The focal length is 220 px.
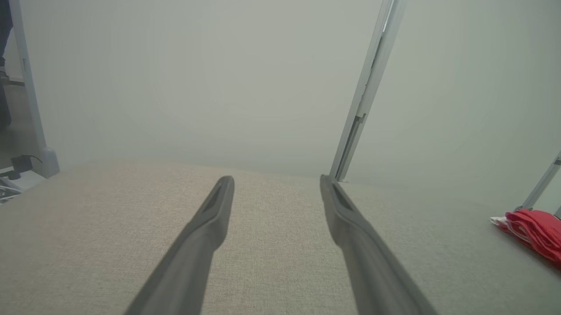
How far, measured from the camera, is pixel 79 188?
1.050ft

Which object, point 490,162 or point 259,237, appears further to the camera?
point 490,162

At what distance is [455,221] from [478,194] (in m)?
0.70

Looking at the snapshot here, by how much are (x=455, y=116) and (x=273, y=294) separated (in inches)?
35.19

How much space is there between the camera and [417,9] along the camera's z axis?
25.04 inches

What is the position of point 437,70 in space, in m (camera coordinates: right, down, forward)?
(0.514, -0.286, 0.706)

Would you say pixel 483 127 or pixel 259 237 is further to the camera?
pixel 483 127

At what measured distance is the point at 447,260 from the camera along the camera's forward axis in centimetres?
30.1

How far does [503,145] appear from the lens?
2.705 feet

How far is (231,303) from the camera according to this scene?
0.648 ft

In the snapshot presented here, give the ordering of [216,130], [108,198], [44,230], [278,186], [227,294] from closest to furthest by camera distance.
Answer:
1. [227,294]
2. [44,230]
3. [108,198]
4. [278,186]
5. [216,130]

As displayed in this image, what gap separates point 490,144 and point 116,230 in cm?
118.0

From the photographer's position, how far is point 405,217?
393 millimetres

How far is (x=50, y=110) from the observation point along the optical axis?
1.967 feet

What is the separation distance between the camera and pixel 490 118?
779 mm

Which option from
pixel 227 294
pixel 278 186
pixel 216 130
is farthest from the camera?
pixel 216 130

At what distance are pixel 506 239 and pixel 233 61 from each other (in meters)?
0.76

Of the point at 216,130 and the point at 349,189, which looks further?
the point at 216,130

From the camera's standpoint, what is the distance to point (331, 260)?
261 millimetres

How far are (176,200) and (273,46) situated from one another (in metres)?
0.51

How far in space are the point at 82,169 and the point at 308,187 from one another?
0.42 meters

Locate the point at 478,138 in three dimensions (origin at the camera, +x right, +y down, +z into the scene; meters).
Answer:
(0.759, -0.073, 0.807)

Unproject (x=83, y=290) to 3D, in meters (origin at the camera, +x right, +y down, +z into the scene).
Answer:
(-0.181, 0.122, 0.183)
